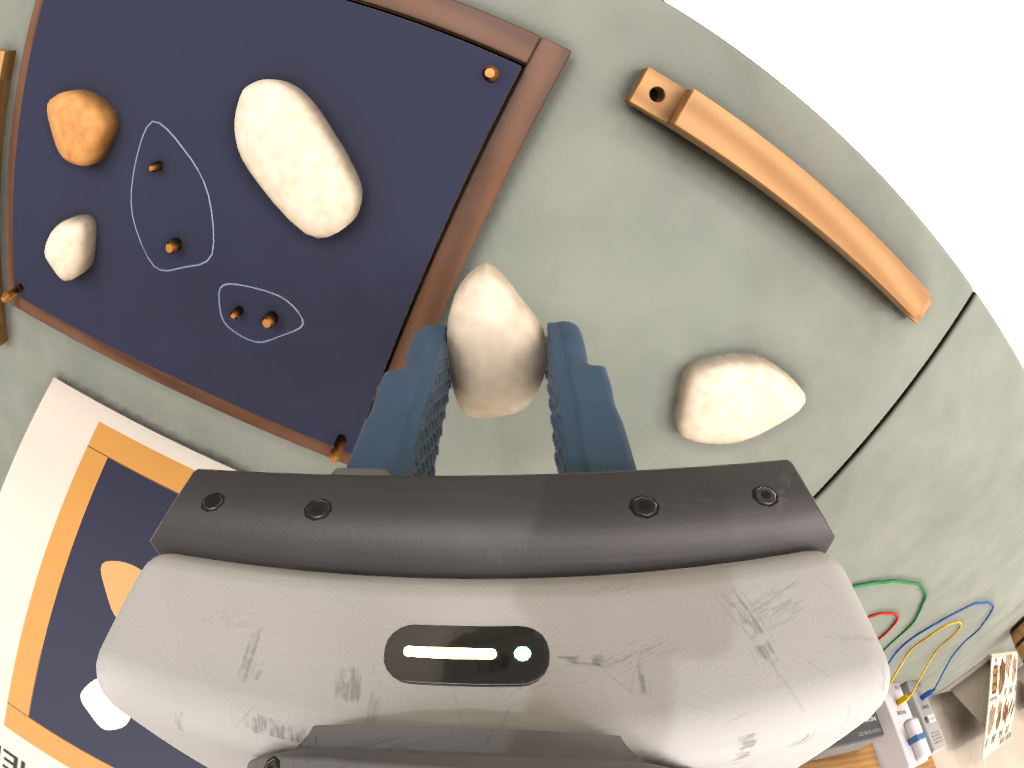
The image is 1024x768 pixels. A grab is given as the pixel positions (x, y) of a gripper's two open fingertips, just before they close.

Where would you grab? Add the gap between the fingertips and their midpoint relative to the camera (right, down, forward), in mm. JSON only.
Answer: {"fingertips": [[783, 233], [823, 168]], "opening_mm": 41, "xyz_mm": [143, -90, 200]}

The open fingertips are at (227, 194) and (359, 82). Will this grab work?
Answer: Yes

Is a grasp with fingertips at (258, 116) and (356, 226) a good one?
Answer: No

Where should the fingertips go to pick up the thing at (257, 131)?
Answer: [[251, 195], [352, 116]]

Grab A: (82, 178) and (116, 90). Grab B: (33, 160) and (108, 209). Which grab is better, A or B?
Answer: A

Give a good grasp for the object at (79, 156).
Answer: [[65, 164], [104, 75]]

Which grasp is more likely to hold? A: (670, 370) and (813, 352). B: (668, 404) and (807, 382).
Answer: B

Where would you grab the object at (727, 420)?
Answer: [[729, 445], [756, 337]]

